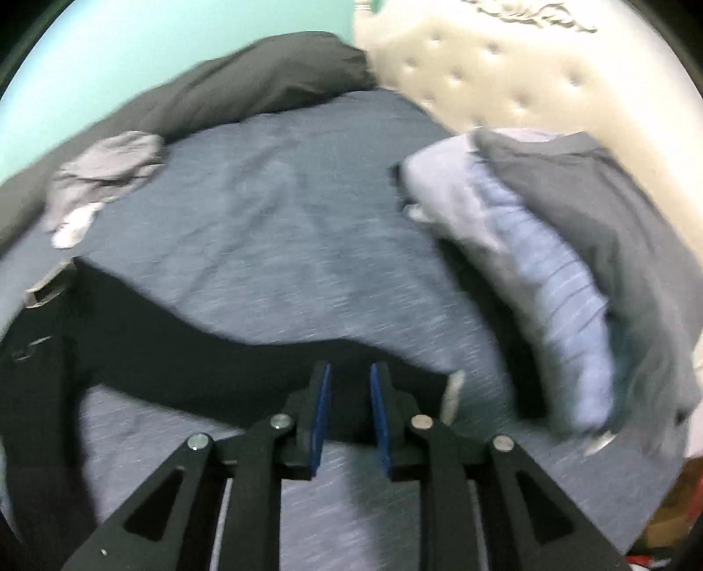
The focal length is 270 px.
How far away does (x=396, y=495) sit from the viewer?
0.170 m

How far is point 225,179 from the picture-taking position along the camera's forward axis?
0.429m

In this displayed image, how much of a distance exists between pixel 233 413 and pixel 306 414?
0.166m

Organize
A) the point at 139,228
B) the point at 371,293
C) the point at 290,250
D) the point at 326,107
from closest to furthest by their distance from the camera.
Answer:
the point at 371,293 < the point at 290,250 < the point at 139,228 < the point at 326,107

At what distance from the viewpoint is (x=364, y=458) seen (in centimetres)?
19.1

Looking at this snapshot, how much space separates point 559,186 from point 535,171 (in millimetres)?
24

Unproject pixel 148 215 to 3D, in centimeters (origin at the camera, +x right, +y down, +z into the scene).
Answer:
(-38.1, -16.2, 38.4)

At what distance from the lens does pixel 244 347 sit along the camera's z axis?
24.8 centimetres

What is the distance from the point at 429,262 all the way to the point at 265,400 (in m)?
0.231

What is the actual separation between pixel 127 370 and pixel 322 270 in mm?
263

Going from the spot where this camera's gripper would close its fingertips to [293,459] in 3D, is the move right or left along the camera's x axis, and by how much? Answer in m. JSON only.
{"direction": "left", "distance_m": 0.018}

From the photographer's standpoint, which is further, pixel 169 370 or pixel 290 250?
pixel 290 250

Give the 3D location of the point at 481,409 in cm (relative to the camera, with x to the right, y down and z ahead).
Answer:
(11.6, 9.5, 20.5)

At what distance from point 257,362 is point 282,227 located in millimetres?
193

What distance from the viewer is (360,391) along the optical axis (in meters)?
0.218

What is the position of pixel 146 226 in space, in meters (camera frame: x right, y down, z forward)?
(-0.364, -0.134, 0.365)

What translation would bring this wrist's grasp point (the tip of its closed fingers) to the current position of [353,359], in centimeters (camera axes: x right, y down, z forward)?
(0.2, 1.5, 10.6)

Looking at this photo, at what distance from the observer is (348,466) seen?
18.7 cm

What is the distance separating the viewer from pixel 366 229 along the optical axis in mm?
344

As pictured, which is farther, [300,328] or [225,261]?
[225,261]

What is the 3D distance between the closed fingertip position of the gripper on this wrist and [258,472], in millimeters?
77

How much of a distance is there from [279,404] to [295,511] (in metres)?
0.095

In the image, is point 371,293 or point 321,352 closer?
point 321,352

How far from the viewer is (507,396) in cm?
20.7

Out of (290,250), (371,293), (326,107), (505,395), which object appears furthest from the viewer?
(326,107)

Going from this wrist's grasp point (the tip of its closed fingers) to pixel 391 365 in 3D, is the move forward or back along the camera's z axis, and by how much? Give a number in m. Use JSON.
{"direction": "forward", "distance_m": 0.103}

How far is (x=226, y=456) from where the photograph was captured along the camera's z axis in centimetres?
6.5
